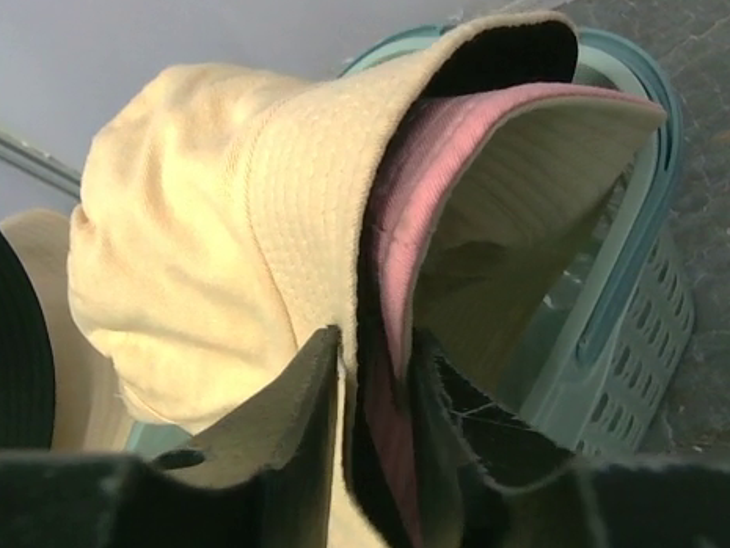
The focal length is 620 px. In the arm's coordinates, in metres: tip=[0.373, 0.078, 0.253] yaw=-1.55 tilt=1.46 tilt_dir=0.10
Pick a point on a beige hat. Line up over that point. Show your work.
Beige hat: at (226, 184)
Spot straight below the gripper: (373, 346)
Offset right in the image ≈ -0.031 m
Offset up in the image ≈ 0.048 m
Image right, in the arm's axes = (cos(yaw), sin(yaw)) = (cos(-1.55), sin(-1.55)) = (0.021, -1.000)
Image up, in the arm's axes = (-sin(yaw), cos(yaw)) = (1.000, 0.021)
Move = offset right * image right + offset up * image up = -0.031 * (0.021, -1.000) + 0.048 * (1.000, 0.021) = (0.047, 0.032) m
Target = tip + move = (0.373, 0.078) + (0.047, 0.032) = (0.420, 0.110) m
Length of the move = sqrt(0.047^2 + 0.032^2) = 0.057 m
Lined up before moving (within 0.02 m)? 0.057 >= 0.02, so no
